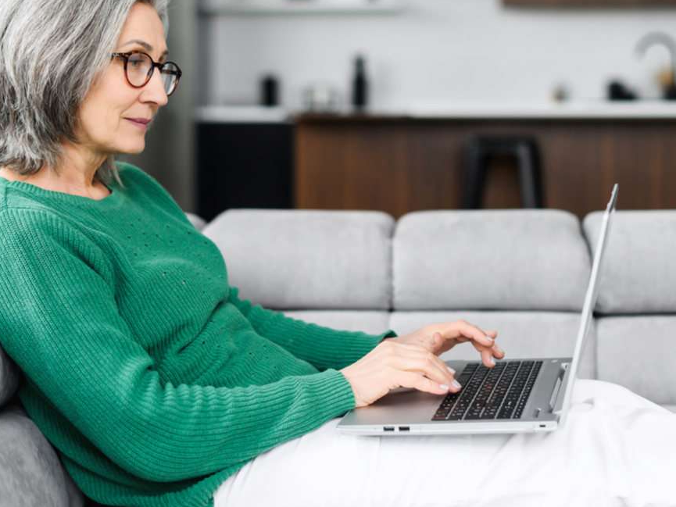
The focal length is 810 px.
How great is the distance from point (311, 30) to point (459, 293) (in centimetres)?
449

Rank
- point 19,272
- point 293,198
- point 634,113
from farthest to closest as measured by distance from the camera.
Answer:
point 293,198
point 634,113
point 19,272

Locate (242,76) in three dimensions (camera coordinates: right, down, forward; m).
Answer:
(-0.71, -1.32, 6.04)

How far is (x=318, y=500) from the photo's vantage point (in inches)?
44.0

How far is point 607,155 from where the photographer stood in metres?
4.85

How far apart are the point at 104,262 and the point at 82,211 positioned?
129 millimetres

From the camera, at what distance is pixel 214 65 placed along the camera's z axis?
603 centimetres

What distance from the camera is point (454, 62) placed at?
5.88 meters

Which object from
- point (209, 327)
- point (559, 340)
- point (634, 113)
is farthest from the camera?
point (634, 113)

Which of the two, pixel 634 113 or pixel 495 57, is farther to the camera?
pixel 495 57

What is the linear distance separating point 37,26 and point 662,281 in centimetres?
134

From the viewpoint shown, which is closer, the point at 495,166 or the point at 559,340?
the point at 559,340

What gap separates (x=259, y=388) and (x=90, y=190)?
0.44m

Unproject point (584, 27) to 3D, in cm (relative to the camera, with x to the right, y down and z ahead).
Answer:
(175, -161, 570)

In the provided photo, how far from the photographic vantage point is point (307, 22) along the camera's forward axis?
19.4ft

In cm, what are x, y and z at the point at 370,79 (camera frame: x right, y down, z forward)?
(24, -129, 598)

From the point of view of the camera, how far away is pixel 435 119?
488 cm

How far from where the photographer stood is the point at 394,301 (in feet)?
6.07

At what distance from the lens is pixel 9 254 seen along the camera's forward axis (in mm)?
1031

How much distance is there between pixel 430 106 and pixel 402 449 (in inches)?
197

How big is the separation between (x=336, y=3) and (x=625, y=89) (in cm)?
207

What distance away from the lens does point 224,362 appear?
1253 mm
